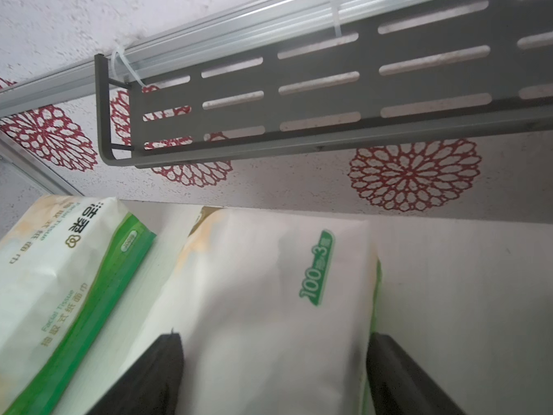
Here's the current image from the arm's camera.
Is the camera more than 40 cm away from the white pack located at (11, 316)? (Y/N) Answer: N.
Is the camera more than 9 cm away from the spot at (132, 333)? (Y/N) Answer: Y.
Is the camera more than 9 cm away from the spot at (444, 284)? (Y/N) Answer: Y.
